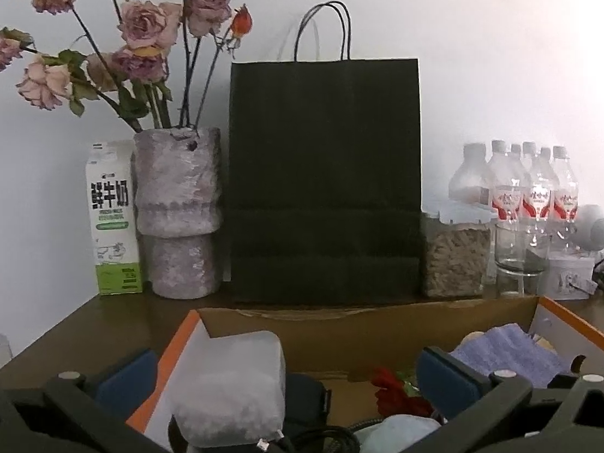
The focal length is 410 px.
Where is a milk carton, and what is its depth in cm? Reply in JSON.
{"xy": [114, 218], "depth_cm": 57.3}
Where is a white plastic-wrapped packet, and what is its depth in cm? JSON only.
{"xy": [231, 392], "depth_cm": 23.9}
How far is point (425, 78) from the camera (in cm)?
58.6
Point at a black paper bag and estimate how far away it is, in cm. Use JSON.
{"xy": [324, 179], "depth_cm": 52.4}
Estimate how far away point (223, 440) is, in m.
0.233
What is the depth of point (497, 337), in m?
0.269
